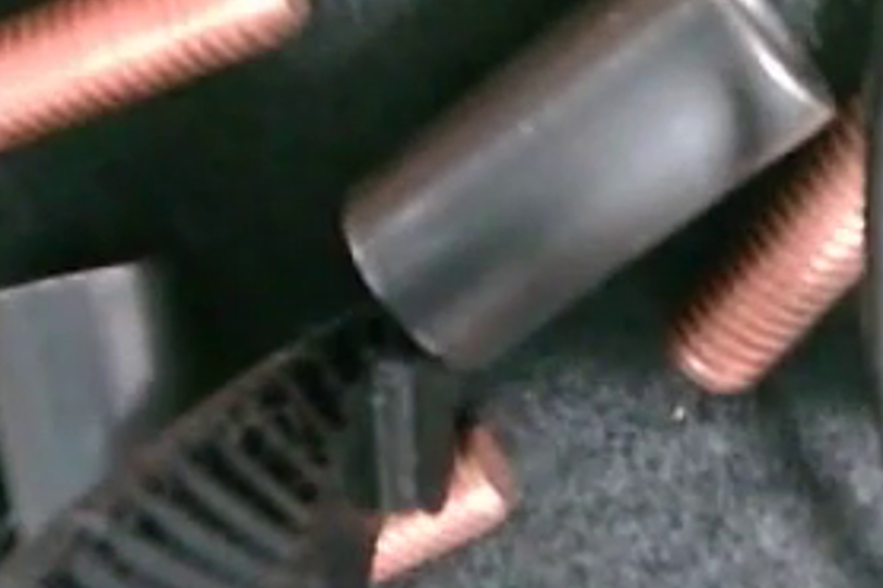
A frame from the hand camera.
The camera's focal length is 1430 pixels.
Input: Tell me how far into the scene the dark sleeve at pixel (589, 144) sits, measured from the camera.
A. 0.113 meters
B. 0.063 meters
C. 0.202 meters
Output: A
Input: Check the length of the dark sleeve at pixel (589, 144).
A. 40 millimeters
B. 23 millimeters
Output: A
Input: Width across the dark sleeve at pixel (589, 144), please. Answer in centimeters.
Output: 1.9 centimeters
